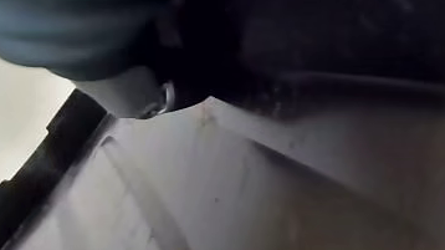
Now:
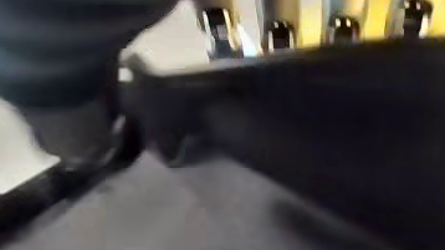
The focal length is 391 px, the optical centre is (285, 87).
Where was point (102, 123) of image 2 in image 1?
on the gripper
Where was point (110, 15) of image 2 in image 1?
on the gripper
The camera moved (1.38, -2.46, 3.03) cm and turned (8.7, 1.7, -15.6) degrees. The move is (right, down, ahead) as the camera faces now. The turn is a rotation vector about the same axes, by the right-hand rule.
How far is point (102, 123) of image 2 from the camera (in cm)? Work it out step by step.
Match in image 1: it moves with the camera, so can't triangulate
Estimated depth: about 11.4 cm
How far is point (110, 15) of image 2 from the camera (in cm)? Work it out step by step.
Match in image 1: it moves with the camera, so can't triangulate
Estimated depth: about 6.3 cm
